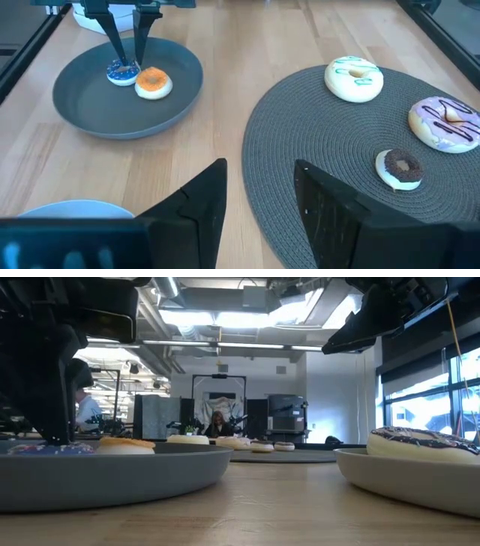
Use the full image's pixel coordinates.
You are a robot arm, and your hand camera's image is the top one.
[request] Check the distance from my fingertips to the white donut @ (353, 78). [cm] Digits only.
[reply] 29.9
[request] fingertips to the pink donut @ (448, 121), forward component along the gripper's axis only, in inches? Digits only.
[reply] 7.8
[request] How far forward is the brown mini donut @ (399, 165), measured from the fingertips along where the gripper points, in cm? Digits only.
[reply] 14.9
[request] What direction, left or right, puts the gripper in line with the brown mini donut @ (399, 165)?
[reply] right
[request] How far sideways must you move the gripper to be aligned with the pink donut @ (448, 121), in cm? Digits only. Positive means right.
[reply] +25.4
